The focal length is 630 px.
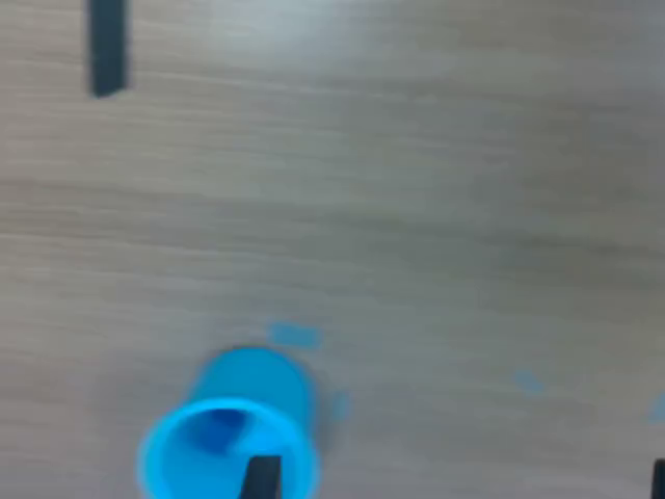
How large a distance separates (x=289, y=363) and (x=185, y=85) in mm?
185

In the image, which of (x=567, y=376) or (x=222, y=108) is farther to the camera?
(x=567, y=376)

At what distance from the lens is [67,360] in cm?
44.0

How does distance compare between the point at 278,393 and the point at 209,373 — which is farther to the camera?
the point at 209,373

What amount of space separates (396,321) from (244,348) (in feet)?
0.34

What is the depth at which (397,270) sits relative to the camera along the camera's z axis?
0.40 m

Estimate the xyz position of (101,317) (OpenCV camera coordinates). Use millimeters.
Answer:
(-153, 44, 425)

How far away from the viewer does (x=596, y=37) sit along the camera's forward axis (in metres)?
0.34

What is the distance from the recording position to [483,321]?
41.1 centimetres

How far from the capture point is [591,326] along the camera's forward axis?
0.41m

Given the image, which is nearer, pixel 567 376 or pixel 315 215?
pixel 315 215

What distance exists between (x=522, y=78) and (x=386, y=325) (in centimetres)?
17.2

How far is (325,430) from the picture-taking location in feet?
1.48

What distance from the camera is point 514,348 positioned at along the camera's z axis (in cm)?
41.7

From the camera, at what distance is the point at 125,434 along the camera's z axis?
1.511ft

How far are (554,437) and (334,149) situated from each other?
0.25 m

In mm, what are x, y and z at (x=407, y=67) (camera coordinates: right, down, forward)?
(42, -102, 351)
